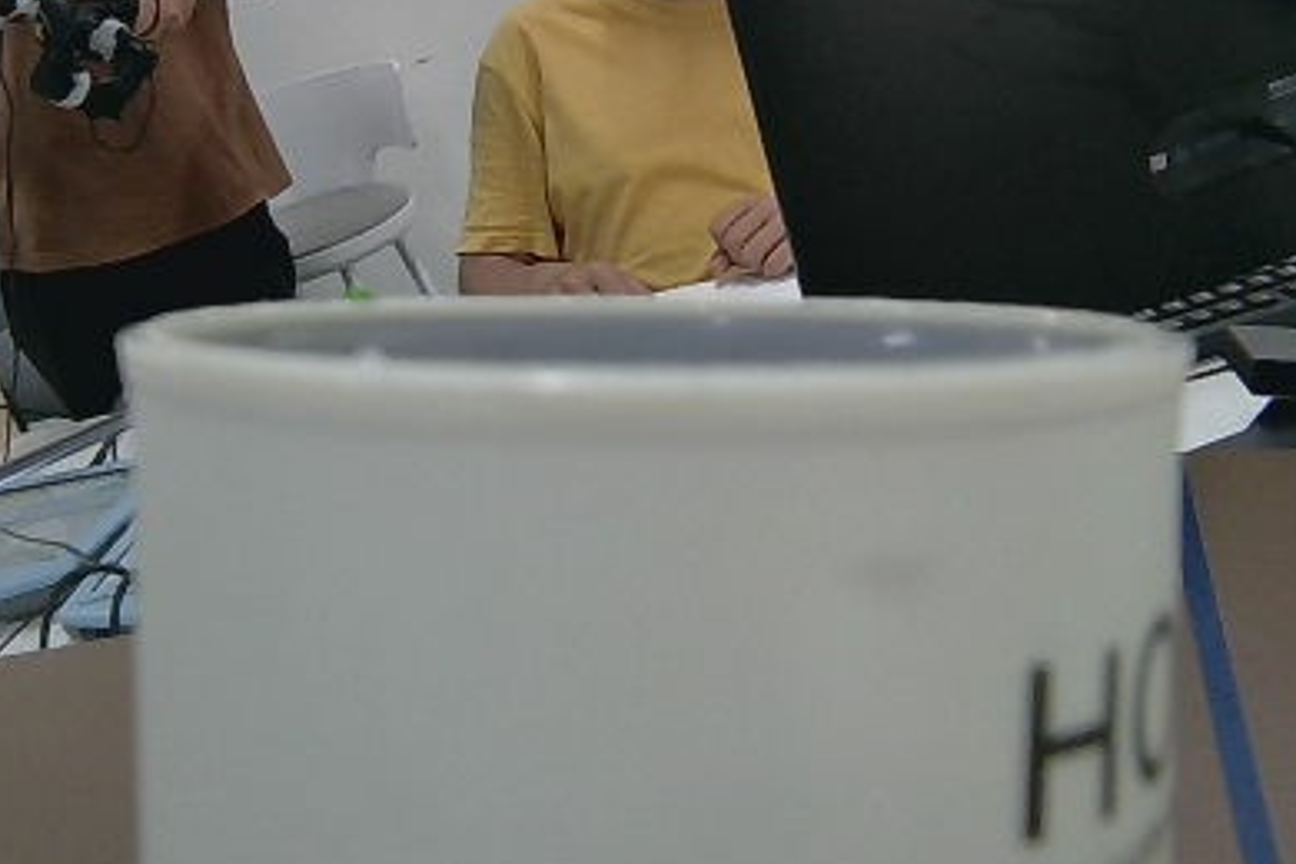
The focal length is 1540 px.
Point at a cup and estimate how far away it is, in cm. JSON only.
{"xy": [649, 689], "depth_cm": 10.7}
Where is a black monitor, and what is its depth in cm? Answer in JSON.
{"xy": [1058, 28], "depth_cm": 70.4}
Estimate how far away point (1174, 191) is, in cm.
73.6
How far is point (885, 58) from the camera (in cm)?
70.1
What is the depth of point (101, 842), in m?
0.668
